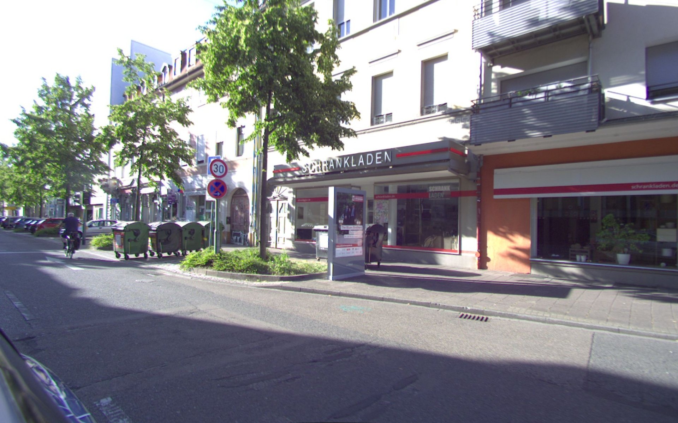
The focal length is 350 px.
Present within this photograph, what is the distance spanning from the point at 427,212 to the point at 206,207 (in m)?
14.5

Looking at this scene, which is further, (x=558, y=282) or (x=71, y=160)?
(x=71, y=160)

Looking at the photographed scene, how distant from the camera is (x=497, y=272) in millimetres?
11021

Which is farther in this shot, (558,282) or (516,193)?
(516,193)

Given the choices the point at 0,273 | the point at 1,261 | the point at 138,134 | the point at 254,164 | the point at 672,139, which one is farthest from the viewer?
the point at 254,164

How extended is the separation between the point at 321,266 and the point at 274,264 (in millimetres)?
1522

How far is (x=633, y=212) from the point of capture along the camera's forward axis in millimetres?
12111

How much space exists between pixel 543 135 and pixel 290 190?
11.9 m

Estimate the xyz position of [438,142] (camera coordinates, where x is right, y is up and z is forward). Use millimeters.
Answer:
(3358, 2117, 11281)

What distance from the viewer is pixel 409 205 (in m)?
19.3

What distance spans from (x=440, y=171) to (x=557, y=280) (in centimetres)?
442

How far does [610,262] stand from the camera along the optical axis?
451 inches

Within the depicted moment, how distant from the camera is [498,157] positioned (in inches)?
447

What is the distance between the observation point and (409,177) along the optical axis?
42.4 feet

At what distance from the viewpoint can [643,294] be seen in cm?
795

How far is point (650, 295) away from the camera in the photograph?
25.6 feet

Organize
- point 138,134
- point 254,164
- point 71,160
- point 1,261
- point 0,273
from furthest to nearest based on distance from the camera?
1. point 71,160
2. point 254,164
3. point 138,134
4. point 1,261
5. point 0,273

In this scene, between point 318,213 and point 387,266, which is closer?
point 387,266

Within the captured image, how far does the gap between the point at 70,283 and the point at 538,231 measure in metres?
12.7

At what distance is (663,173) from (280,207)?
15.1 m

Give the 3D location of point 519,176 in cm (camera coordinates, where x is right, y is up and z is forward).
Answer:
(569, 101, 1080)

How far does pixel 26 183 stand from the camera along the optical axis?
35.5 m

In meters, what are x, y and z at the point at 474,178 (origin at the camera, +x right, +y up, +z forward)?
(4.72, 1.03, 11.87)
